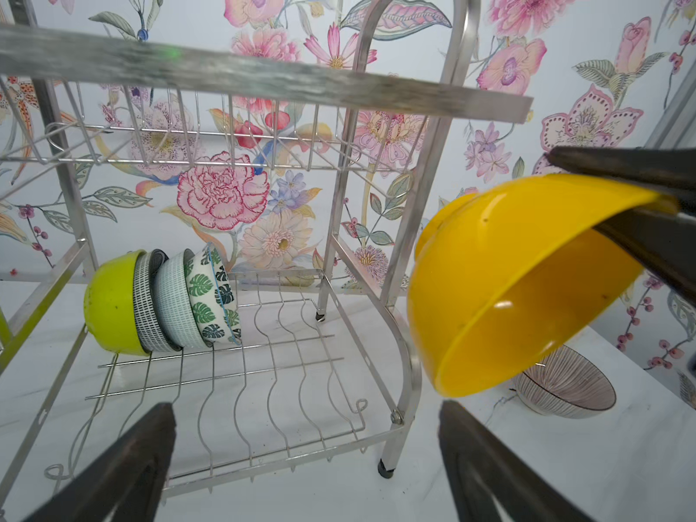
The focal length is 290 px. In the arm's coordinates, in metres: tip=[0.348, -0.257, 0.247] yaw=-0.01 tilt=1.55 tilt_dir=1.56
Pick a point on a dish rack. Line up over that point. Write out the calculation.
Dish rack: at (58, 58)
Spot straight below the gripper: below the image
Gap right in the image ≈ -0.087 m
Gap up in the image ≈ 0.048 m
Image right, in the arm's axes = (cos(yaw), sin(yaw)) = (cos(-0.01), sin(-0.01)) = (1.000, -0.010)
Image up, in the arm's axes = (-sin(yaw), cos(yaw)) = (0.010, 1.000)
Move = gap right × image right + gap up × image up = -0.087 × (1.000, -0.010) + 0.048 × (0.010, 1.000) = (-0.087, 0.049) m
New position = tip + move = (0.348, -0.257) + (-0.087, 0.049) = (0.261, -0.208) m
Length of the move = √((-0.087)² + 0.049²) = 0.100 m
Lined up already (within 0.02 m)? 0.100 ≥ 0.02, so no
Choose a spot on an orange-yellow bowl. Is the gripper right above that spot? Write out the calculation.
Orange-yellow bowl: at (516, 276)
Spot straight below the gripper: below the image
Gap right in the image ≈ 0.059 m
Gap up in the image ≈ 0.017 m
Image right, in the arm's axes = (cos(yaw), sin(yaw)) = (cos(-0.01), sin(-0.01)) = (1.000, -0.010)
Image up, in the arm's axes = (-sin(yaw), cos(yaw)) = (0.010, 1.000)
Move = gap right × image right + gap up × image up = 0.059 × (1.000, -0.010) + 0.017 × (0.010, 1.000) = (0.059, 0.016) m
New position = tip + move = (0.348, -0.257) + (0.059, 0.016) = (0.407, -0.241) m
Length of the move = √(0.059² + 0.016²) = 0.061 m
Lined up (within 0.02 m)? 0.061 ≥ 0.02, so no
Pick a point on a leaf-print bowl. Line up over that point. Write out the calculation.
Leaf-print bowl: at (212, 299)
Spot straight below the gripper: below the image
Gap right in the image ≈ -0.083 m
Gap up in the image ≈ 0.189 m
Image right, in the arm's axes = (cos(yaw), sin(yaw)) = (cos(-0.01), sin(-0.01)) = (1.000, -0.010)
Image up, in the arm's axes = (-sin(yaw), cos(yaw)) = (0.010, 1.000)
Move = gap right × image right + gap up × image up = -0.083 × (1.000, -0.010) + 0.189 × (0.010, 1.000) = (-0.081, 0.190) m
New position = tip + move = (0.348, -0.257) + (-0.081, 0.190) = (0.267, -0.067) m
Length of the move = √((-0.081)² + 0.190²) = 0.207 m
Lined up already (within 0.02 m)? 0.207 ≥ 0.02, so no
